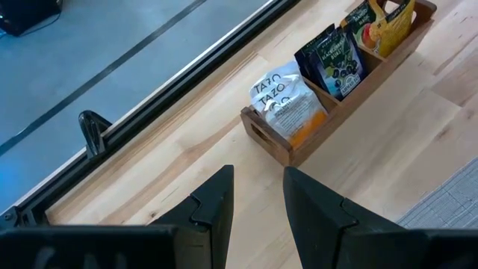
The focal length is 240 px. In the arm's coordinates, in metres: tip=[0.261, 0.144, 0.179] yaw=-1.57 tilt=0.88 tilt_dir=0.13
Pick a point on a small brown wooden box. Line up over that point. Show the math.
Small brown wooden box: at (381, 66)
Spot straight below the gripper: (276, 234)
Offset right in the picture ~ 0.132 m
Offset up in the picture ~ 0.165 m
Picture right, in the arm's axes = (cos(yaw), sin(yaw)) = (cos(-1.57), sin(-1.57)) = (0.001, -1.000)
Picture up, in the arm's axes = (-sin(yaw), cos(yaw)) = (1.000, 0.001)
Move = offset right * picture right + offset up * picture up = 0.132 * (0.001, -1.000) + 0.165 * (1.000, 0.001) = (0.165, -0.132) m
Goal = tip + move = (0.261, 0.144) + (0.165, -0.132) = (0.426, 0.012) m
Distance to move = sqrt(0.165**2 + (-0.132)**2) = 0.211 m
Lined up before moving (within 0.02 m)? 0.211 >= 0.02, so no
